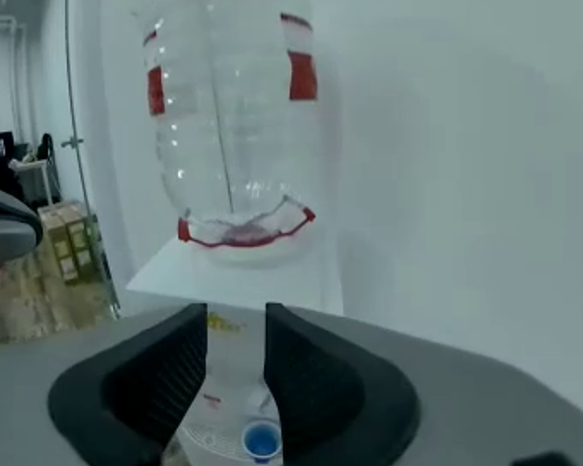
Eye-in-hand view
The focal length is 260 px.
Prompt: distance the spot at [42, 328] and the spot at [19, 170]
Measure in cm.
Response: about 239.3 cm

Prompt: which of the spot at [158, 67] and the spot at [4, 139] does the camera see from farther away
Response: the spot at [4, 139]

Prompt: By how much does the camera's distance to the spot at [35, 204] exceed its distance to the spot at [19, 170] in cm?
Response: about 42.3 cm

